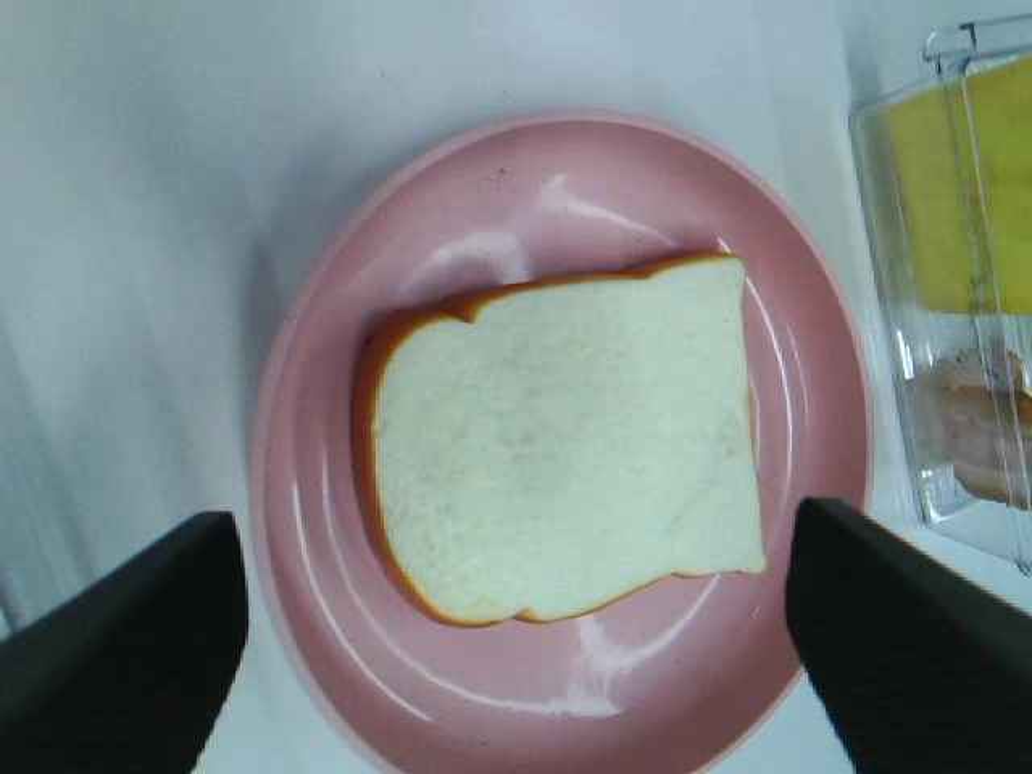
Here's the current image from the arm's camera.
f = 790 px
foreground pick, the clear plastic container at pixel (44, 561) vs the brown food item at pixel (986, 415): the clear plastic container
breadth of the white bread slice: 13 cm
